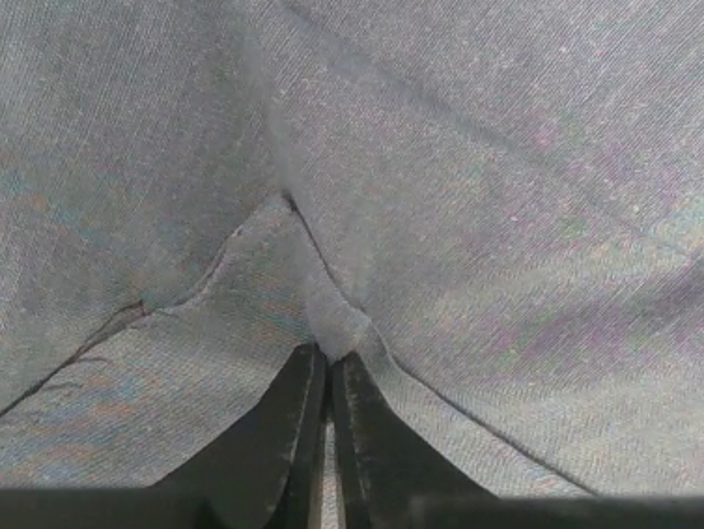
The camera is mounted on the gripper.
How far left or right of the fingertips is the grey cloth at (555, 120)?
right 0.038m

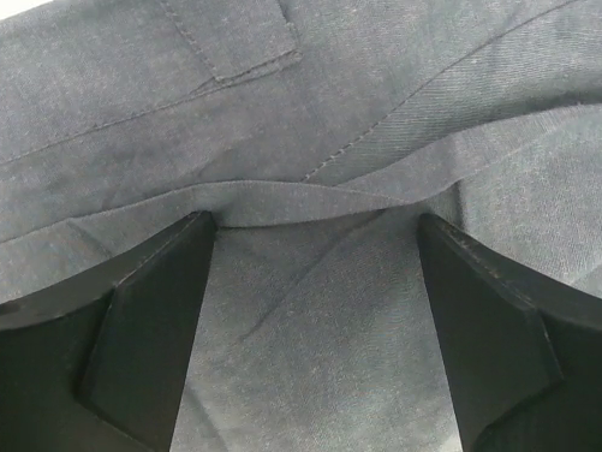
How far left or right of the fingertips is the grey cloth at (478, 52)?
right 0.048m

